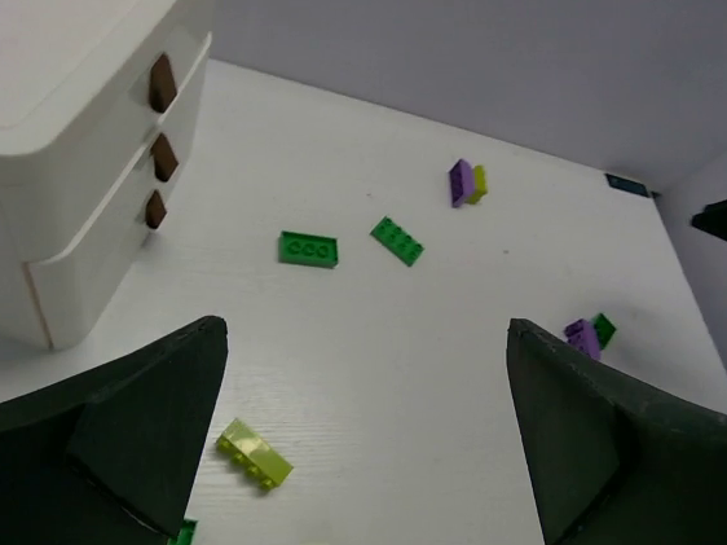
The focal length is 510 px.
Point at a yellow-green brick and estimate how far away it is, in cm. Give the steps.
Pixel: (250, 451)
Opposite edges: (225, 430), (282, 480)
Apparent size = sqrt((282 - 225)^2 + (480 - 430)^2) = 76 px
True size: about 6.3 cm
Depth = focal length * true size / apparent size = 510 * 6.3 / 76 = 42.3 cm
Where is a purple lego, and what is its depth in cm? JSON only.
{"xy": [462, 181], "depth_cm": 68.9}
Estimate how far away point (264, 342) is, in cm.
49.6
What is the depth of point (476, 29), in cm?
63.8
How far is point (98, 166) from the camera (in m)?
0.300
